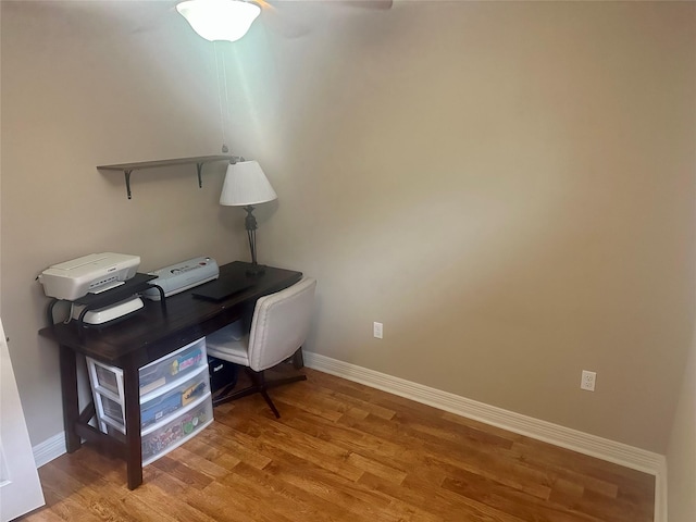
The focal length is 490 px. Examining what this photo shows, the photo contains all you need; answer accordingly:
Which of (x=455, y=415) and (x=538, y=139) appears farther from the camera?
(x=455, y=415)

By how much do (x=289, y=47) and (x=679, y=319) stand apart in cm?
231

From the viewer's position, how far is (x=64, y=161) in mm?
2275

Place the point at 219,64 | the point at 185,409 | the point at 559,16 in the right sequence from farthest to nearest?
the point at 219,64
the point at 185,409
the point at 559,16

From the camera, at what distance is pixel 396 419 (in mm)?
2670

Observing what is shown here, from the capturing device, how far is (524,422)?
2525 mm

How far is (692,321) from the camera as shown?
79.1 inches

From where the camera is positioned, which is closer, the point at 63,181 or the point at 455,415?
the point at 63,181

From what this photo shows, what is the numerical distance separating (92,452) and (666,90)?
118 inches

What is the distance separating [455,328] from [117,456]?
1762 millimetres

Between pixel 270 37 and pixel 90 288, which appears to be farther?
pixel 270 37

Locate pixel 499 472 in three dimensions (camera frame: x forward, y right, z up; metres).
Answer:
(2.26, 0.70, -0.97)

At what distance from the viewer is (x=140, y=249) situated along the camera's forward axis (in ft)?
8.79

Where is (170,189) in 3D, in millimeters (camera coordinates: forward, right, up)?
(2799, -1012, 405)

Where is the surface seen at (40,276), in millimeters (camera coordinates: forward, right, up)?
(2219, -1386, -71)

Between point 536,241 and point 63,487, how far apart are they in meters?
2.42

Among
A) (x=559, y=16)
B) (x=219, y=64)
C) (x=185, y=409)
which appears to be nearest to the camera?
(x=559, y=16)

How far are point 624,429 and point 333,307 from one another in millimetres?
1654

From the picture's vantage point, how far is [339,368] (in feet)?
10.2

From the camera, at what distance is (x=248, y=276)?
294 centimetres

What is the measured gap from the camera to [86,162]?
236 cm

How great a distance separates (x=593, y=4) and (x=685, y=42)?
0.37 m

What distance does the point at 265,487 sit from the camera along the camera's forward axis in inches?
86.4
